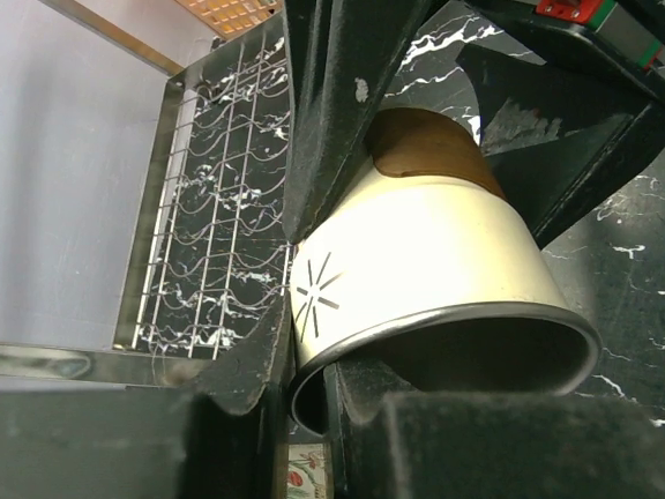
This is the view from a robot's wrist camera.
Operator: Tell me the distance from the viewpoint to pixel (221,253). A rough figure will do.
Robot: About 55 centimeters.
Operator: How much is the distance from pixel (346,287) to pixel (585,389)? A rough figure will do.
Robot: About 25 centimeters.
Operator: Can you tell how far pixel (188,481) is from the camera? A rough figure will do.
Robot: About 4 centimeters.
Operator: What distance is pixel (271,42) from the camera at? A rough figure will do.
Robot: About 61 centimeters.
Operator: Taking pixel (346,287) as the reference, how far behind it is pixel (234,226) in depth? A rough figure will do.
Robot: About 44 centimeters.
